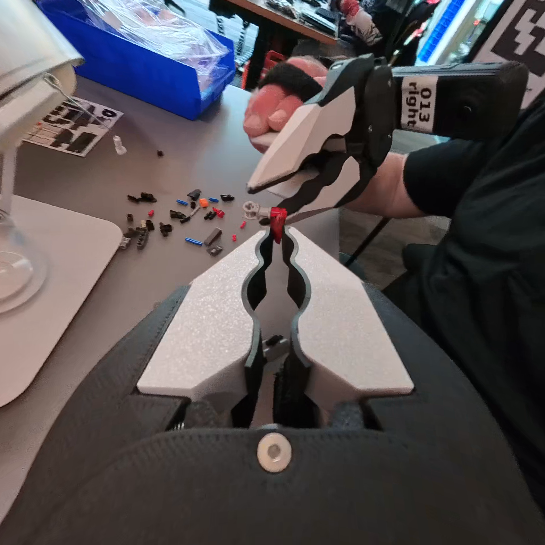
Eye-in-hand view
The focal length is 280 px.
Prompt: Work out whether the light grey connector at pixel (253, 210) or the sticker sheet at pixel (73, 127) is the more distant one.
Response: sticker sheet

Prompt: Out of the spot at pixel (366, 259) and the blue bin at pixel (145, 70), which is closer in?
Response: blue bin at pixel (145, 70)

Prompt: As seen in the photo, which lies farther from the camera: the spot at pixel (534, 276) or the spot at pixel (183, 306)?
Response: spot at pixel (534, 276)

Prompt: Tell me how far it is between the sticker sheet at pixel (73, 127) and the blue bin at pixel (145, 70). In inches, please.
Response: 6.5

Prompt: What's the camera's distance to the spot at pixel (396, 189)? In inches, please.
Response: 17.3

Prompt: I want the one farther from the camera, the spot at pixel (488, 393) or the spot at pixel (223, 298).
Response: spot at pixel (488, 393)

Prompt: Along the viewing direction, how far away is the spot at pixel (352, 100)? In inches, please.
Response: 7.1

